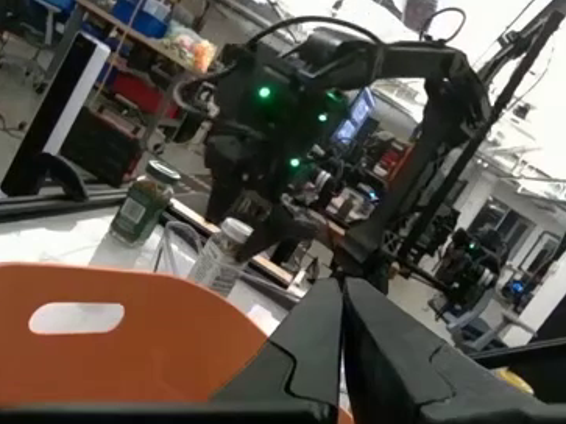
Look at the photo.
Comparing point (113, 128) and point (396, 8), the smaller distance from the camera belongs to point (113, 128).
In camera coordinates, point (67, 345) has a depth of 273mm.
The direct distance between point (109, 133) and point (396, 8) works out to 2887mm.
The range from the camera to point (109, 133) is 3575mm.
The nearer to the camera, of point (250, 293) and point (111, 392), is point (111, 392).
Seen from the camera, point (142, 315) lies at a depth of 299mm.
